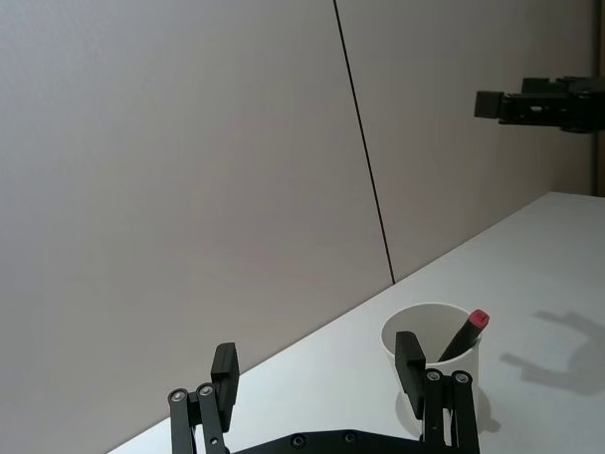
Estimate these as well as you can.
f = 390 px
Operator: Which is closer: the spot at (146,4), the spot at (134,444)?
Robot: spot at (146,4)
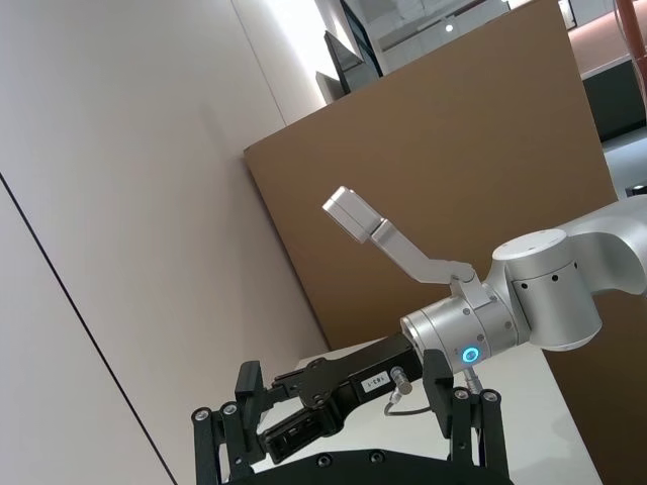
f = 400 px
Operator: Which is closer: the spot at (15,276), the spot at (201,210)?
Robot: spot at (15,276)
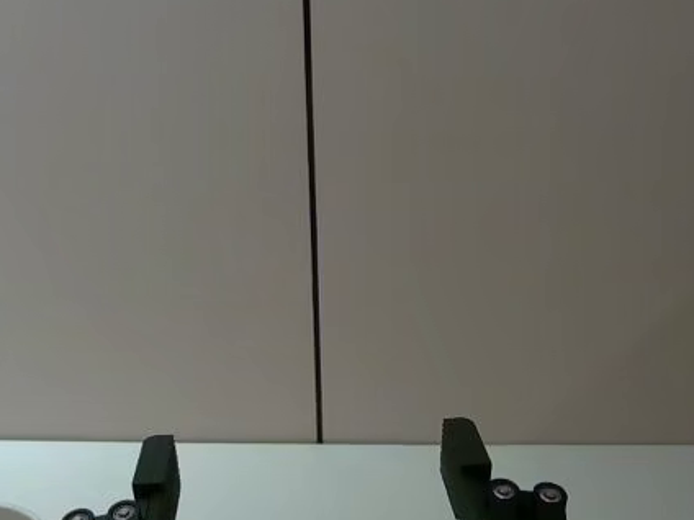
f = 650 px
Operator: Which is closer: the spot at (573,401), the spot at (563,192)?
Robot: spot at (563,192)
